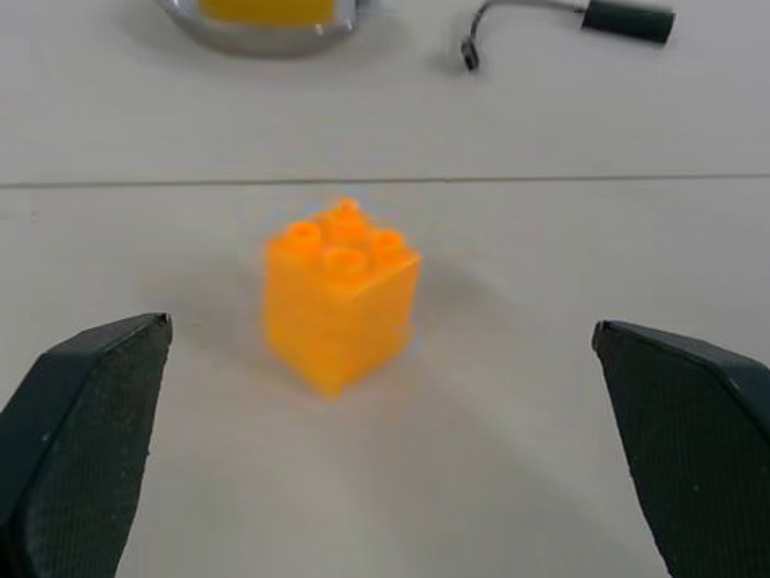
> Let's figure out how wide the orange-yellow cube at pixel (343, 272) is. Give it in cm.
5
